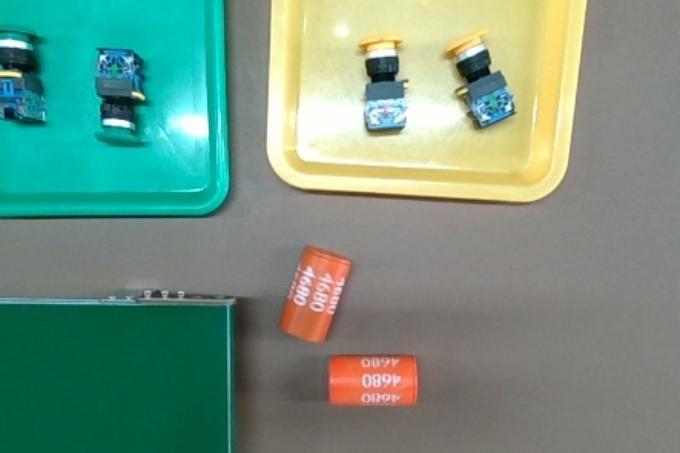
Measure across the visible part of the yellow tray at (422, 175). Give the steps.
True span: about 26.9 cm
Edge pixels: (270, 56), (579, 66)
Apparent span = sqrt((579 - 270)^2 + (66 - 56)^2) = 309 px
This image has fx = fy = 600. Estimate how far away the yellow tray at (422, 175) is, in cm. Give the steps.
Distance = focal length * true span / apparent span = 600 * 26.9 / 309 = 52.2 cm
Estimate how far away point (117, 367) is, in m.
0.512
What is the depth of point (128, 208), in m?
0.542
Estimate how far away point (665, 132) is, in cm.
53.7
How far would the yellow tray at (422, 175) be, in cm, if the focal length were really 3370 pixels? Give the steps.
Distance = focal length * true span / apparent span = 3370 * 26.9 / 309 = 293.4 cm
